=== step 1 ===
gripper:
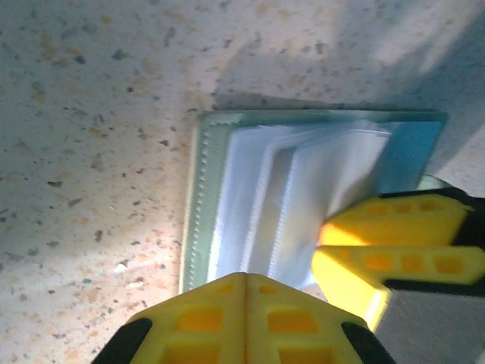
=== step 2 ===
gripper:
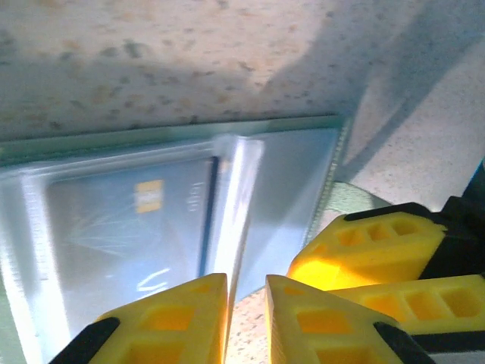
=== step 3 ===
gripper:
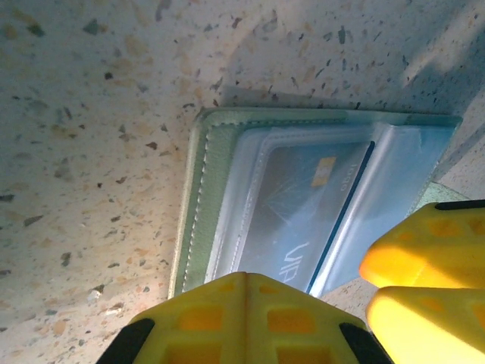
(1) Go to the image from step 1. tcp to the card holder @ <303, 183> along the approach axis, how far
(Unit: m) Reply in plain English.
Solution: The card holder @ <303, 183> is 0.04 m ahead.
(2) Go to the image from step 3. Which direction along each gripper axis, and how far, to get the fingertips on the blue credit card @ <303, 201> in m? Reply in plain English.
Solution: To get to the blue credit card @ <303, 201>: 0.02 m right, 0.02 m up and 0.02 m forward.
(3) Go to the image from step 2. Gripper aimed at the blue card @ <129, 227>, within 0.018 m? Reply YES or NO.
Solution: NO
